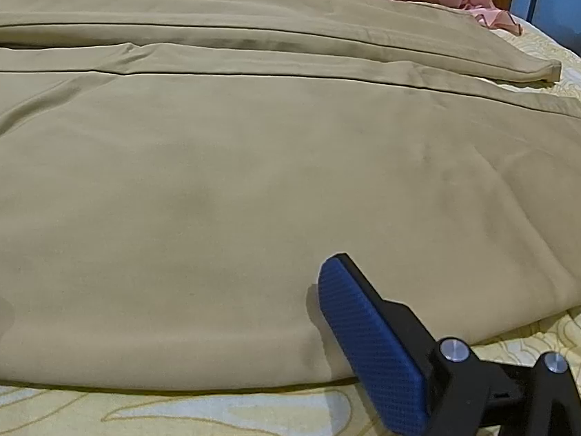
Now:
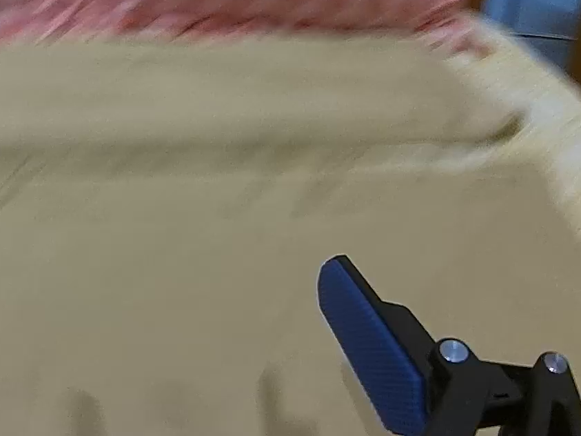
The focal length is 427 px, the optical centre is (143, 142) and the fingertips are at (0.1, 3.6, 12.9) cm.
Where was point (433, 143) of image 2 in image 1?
[488, 80]
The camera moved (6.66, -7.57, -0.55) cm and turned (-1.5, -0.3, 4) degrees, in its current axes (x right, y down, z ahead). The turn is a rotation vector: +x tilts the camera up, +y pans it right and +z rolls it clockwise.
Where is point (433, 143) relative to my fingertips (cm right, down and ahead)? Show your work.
Same point in image 1: (488, 80)
Lens distortion: too large to triangulate
Depth: about 23.7 cm
Right of the camera: about 19.3 cm
Down from the camera: about 0.1 cm
Offset = (right, down, depth) - fingertips = (19.3, 0.1, 23.7) - (0.1, 3.6, 12.9) = (19.2, -3.5, 10.8) cm
Between the fingers? no
